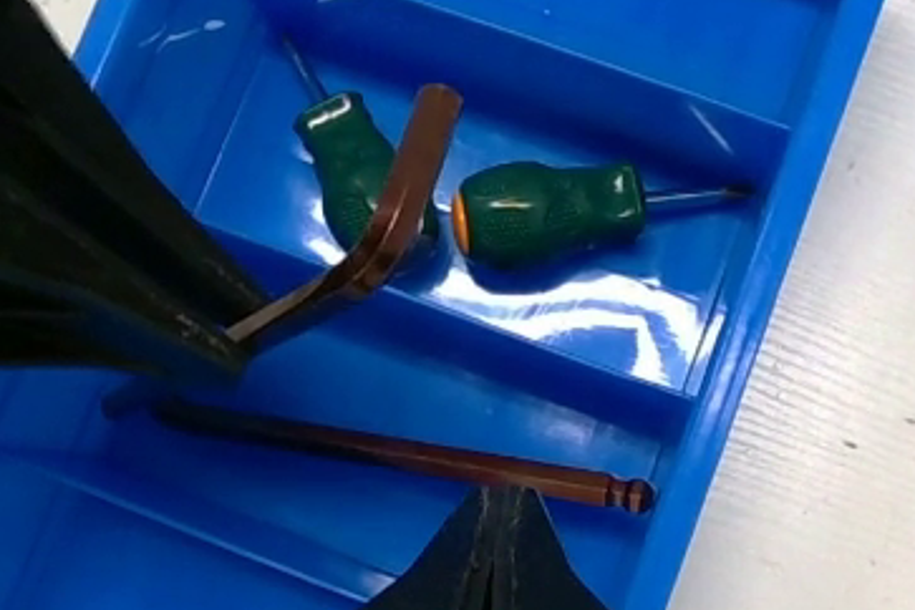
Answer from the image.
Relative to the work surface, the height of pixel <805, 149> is 8.3 centimeters.
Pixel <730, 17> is 0.0 centimeters above the work surface.
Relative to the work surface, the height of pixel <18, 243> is 17.7 centimeters.
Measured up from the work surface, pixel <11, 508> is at 4.2 centimeters.
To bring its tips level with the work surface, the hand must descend 18.1 centimeters.
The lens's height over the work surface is 33.1 centimeters.
